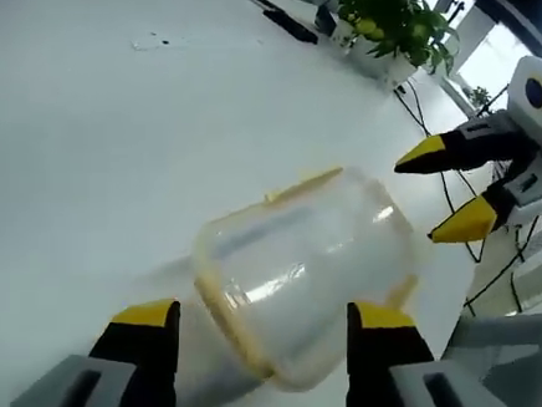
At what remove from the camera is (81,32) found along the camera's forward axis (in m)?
0.27

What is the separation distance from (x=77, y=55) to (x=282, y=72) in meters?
0.34

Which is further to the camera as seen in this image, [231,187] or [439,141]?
[231,187]

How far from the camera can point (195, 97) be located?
0.29 metres

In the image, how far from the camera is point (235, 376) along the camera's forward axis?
0.16m

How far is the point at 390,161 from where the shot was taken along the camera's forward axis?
1.362ft

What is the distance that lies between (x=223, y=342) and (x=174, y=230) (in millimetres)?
95

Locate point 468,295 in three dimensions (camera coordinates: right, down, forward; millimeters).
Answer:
(327, 161, 327)

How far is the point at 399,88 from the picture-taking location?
0.69 meters

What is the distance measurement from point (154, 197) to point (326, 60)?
540 mm

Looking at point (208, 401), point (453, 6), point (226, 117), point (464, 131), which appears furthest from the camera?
point (453, 6)

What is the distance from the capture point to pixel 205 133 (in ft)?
0.88

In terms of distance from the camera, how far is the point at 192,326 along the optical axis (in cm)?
16.8

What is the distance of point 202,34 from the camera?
0.39m

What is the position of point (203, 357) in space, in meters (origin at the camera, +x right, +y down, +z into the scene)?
(-0.047, 0.110, 0.159)

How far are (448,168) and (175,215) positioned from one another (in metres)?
0.23

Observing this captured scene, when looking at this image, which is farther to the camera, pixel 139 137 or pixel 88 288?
pixel 139 137

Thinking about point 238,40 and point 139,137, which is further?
point 238,40

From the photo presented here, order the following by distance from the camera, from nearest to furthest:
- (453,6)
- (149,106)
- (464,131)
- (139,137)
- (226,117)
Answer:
(464,131), (139,137), (149,106), (226,117), (453,6)

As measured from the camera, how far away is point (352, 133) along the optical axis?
40.4 cm

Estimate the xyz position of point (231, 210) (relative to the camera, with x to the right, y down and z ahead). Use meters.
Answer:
(-0.035, 0.007, 0.235)

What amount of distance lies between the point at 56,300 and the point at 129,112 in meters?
0.20

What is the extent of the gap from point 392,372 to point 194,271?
0.532 ft
